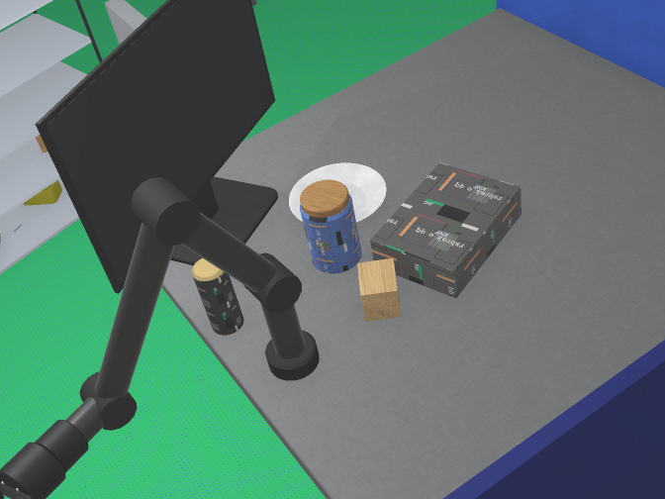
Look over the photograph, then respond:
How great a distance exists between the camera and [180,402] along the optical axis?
83.58 inches

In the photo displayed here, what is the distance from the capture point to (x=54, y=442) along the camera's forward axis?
1.192 metres

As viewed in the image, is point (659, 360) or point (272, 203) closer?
point (659, 360)

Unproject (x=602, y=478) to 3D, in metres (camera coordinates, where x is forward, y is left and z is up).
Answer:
(1.066, -0.322, -0.274)

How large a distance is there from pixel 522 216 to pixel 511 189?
0.065 meters

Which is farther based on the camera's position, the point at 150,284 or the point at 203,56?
the point at 203,56

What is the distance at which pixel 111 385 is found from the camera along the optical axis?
1226 mm

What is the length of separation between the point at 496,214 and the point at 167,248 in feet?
1.925

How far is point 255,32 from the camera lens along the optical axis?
161.0 centimetres

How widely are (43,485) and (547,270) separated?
812 mm

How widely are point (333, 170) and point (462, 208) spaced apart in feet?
0.988

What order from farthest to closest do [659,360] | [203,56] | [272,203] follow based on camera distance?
[272,203] > [203,56] > [659,360]

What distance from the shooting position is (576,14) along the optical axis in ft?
5.923

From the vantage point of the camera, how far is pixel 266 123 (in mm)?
2909

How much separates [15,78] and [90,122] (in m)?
1.271

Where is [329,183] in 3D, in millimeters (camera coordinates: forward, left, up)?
(1427, 6, 106)

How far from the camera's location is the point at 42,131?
1181mm

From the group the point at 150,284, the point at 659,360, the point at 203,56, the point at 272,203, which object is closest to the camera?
the point at 659,360

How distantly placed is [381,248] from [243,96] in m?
0.412

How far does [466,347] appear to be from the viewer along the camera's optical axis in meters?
1.324

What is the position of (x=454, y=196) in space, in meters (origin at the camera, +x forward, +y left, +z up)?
(1.476, -0.203, 0.088)

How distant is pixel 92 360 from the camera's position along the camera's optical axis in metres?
2.266
